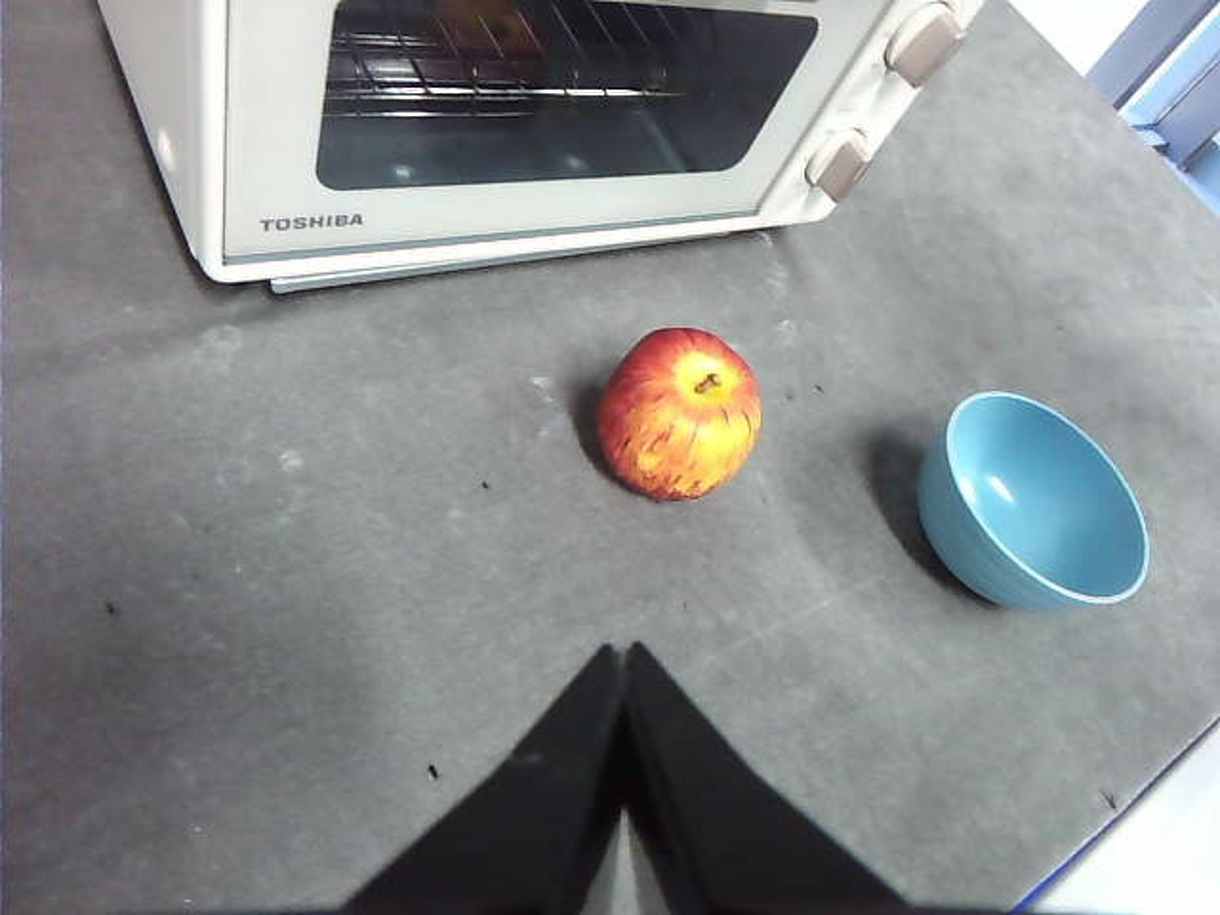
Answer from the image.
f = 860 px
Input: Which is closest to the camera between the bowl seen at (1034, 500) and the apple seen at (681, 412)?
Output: The apple
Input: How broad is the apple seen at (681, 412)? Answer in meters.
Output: Approx. 0.077 m
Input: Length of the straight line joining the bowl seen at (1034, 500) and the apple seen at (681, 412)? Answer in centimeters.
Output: Approx. 24.3 cm
